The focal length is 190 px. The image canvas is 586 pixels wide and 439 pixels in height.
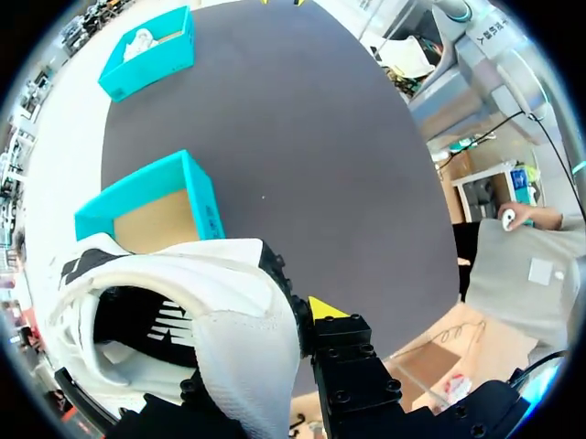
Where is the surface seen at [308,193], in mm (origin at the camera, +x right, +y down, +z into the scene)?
(35, -65, 408)

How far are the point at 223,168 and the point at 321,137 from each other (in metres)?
0.236

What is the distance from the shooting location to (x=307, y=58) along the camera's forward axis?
44.2cm

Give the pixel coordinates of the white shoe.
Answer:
(239, 312)

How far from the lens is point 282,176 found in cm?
40.2

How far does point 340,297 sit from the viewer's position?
1.320ft

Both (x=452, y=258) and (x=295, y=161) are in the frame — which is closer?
(x=295, y=161)

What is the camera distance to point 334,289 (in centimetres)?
40.2

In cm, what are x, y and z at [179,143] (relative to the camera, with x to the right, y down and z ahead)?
(-26.2, -19.0, 37.2)

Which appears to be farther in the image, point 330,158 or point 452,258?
point 452,258

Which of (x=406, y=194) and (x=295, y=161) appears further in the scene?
(x=406, y=194)

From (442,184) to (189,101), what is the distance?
197.9 centimetres

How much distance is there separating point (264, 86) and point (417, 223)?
0.553m

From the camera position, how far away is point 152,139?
36.0cm

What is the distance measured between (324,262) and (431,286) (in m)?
0.368

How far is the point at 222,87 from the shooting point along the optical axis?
1.299 ft

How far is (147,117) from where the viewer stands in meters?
0.359

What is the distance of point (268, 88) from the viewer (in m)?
0.414
